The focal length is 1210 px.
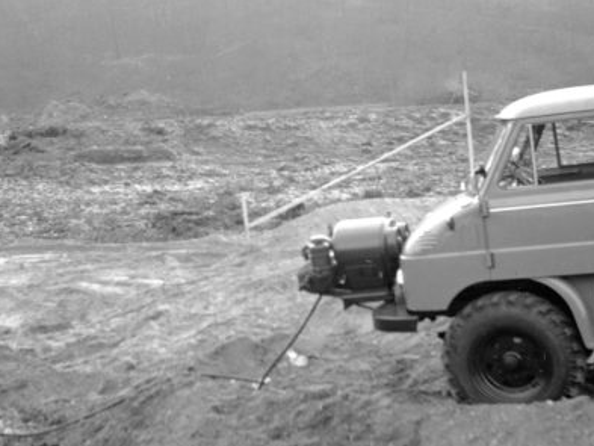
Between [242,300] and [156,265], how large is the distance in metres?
4.47

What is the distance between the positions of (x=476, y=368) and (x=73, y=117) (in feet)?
111

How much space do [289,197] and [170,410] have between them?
555 inches

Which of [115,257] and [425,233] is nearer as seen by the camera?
[425,233]

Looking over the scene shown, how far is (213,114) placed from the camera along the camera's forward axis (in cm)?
4136

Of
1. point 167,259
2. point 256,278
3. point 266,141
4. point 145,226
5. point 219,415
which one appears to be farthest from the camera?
point 266,141

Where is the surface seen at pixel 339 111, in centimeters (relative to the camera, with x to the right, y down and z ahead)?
(132, -349, 3803)

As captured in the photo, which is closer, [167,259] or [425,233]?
[425,233]

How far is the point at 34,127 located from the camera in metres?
35.7

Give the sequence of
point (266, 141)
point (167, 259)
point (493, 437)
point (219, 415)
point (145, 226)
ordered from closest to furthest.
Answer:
1. point (493, 437)
2. point (219, 415)
3. point (167, 259)
4. point (145, 226)
5. point (266, 141)

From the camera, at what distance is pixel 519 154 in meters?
8.53

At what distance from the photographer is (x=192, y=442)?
372 inches

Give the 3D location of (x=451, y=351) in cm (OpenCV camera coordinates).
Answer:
(109, 91, 860)

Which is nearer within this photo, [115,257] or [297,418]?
[297,418]

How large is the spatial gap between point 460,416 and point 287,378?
7.84ft

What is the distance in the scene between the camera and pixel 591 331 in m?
8.37

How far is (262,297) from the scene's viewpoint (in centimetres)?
1351

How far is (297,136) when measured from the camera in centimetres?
3309

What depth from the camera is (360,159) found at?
29.6 meters

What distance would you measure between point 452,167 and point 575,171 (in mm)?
18006

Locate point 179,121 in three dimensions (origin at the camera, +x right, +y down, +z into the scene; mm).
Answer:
(-3530, -3030, 36213)

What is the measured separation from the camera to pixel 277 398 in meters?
9.71

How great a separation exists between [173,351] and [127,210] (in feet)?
38.2
